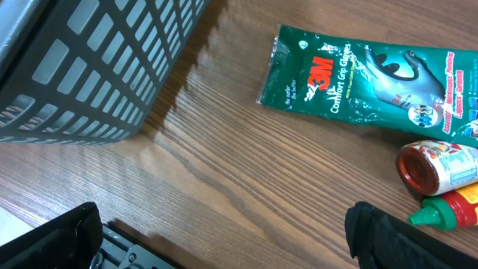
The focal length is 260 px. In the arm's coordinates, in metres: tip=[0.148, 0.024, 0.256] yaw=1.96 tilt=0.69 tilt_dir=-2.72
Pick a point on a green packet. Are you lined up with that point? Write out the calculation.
Green packet: at (404, 87)
Where the gripper would land, going straight down: (230, 194)
Error right in the picture ≈ 0.230 m
Error up in the picture ≈ 0.141 m
Picture right, in the arm's axes = (cos(yaw), sin(yaw)) = (cos(1.96), sin(1.96)) = (-0.379, 0.925)
Picture up, in the arm's axes = (-sin(yaw), cos(yaw)) = (-0.925, -0.379)
Move = error right × picture right + error up × picture up = 0.230 × (-0.379, 0.925) + 0.141 × (-0.925, -0.379) = (-0.218, 0.159) m
Target = tip + move = (0.148, 0.024) + (-0.218, 0.159) = (-0.070, 0.183) m
Distance to move = √((-0.218)² + 0.159²) = 0.270 m
Lined up (within 0.02 m)? 0.270 ≥ 0.02, so no
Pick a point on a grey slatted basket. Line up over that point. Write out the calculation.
Grey slatted basket: at (72, 79)
Where the gripper would land, going straight down: (230, 194)
Error right in the picture ≈ -0.108 m
Error up in the picture ≈ 0.082 m
Picture right, in the arm's axes = (cos(yaw), sin(yaw)) = (cos(1.96), sin(1.96)) = (-0.379, 0.925)
Picture up, in the arm's axes = (-sin(yaw), cos(yaw)) = (-0.925, -0.379)
Move = error right × picture right + error up × picture up = -0.108 × (-0.379, 0.925) + 0.082 × (-0.925, -0.379) = (-0.035, -0.131) m
Target = tip + move = (0.148, 0.024) + (-0.035, -0.131) = (0.113, -0.107) m
Distance to move = √((-0.035)² + (-0.131)²) = 0.136 m
Lined up before moving (within 0.02 m)? 0.136 ≥ 0.02, so no
